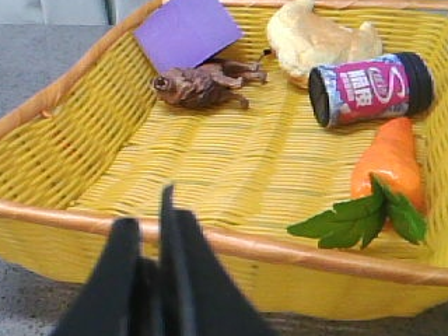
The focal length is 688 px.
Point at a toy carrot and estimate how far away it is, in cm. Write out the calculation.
Pixel: (385, 171)
Endpoints: (350, 175), (420, 165)
Size in pixels = √((420 - 350)² + (175 - 165)²) = 71 px
Real size ≈ 4.0 cm
Distance = focal length · real size / size in pixels = 688 · 4.0 / 71 = 38.8 cm
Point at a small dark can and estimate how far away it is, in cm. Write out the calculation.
Pixel: (370, 91)
Endpoints: (310, 98), (433, 80)
Size in pixels = √((433 - 310)² + (98 - 80)²) = 124 px
Real size ≈ 8.9 cm
Distance = focal length · real size / size in pixels = 688 · 8.9 / 124 = 49.4 cm
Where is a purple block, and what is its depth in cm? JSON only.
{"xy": [188, 27], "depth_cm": 58.7}
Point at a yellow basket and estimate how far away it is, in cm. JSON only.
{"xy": [245, 166], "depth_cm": 49.0}
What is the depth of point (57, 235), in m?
0.335
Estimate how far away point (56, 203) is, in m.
0.440
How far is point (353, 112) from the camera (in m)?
0.507
